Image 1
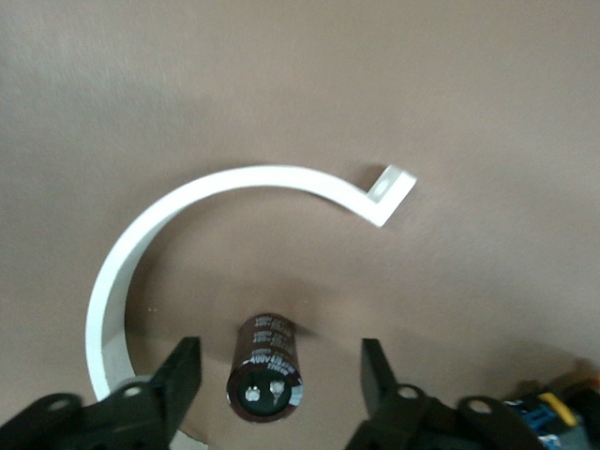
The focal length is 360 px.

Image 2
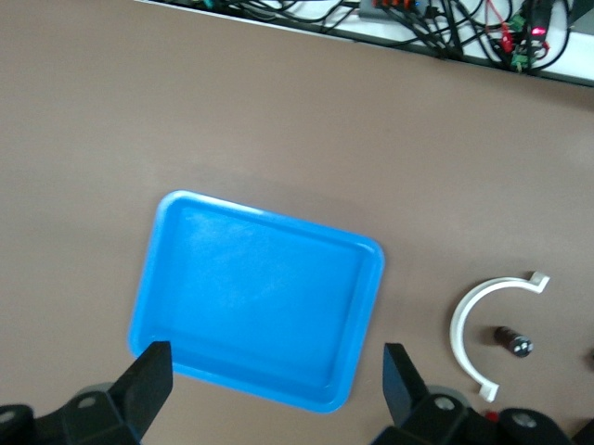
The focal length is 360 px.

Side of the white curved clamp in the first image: left.
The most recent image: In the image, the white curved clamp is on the right.
